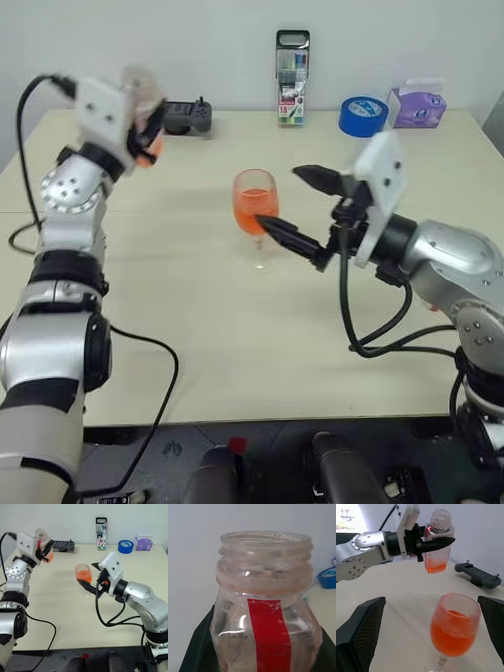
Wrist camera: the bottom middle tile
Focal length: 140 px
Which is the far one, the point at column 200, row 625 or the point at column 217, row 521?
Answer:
point at column 217, row 521
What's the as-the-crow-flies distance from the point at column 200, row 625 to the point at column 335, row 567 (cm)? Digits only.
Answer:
64.7
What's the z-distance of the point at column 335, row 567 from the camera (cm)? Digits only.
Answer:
59.1
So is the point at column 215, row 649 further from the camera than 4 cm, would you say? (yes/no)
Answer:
Yes
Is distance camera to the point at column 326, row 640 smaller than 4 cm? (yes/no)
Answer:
No
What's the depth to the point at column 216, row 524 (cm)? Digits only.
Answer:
44.8
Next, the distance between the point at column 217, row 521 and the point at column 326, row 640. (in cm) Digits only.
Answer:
47.4
